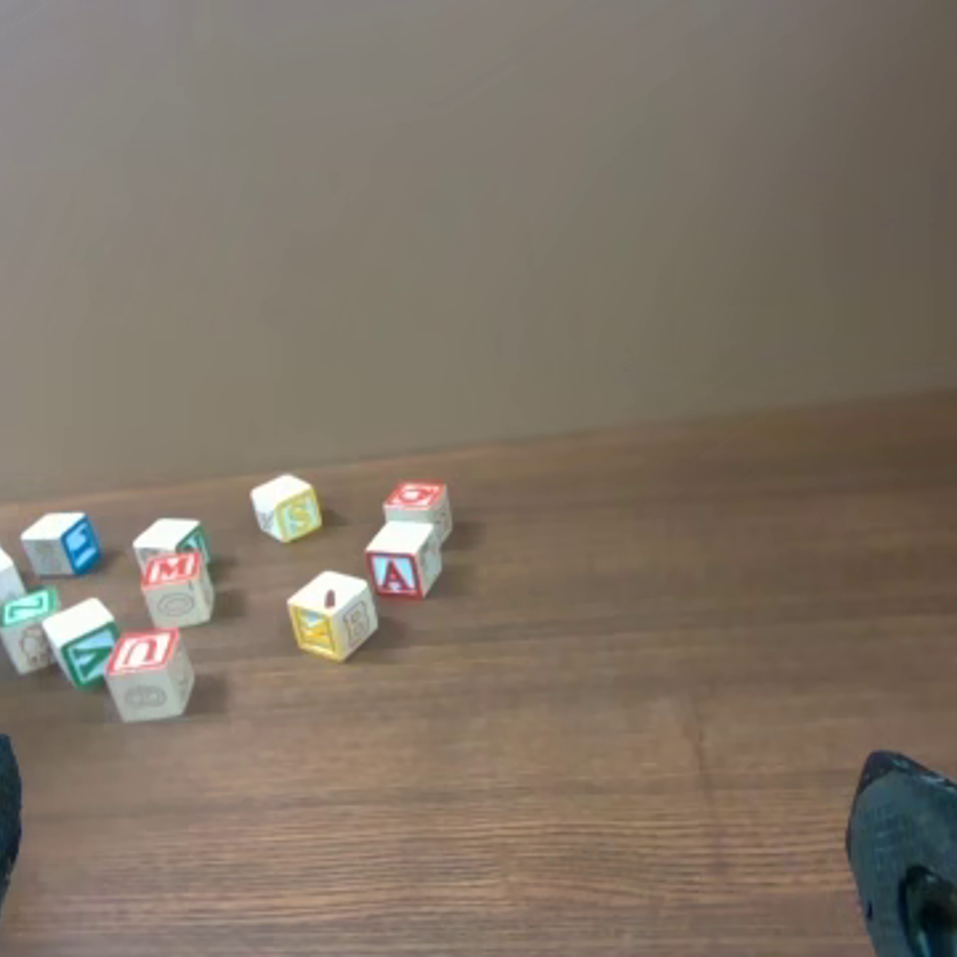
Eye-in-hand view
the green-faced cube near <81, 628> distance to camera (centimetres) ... 43.1
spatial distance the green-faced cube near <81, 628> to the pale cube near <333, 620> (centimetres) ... 13.0
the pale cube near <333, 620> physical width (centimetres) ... 4.6
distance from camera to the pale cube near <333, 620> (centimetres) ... 41.4
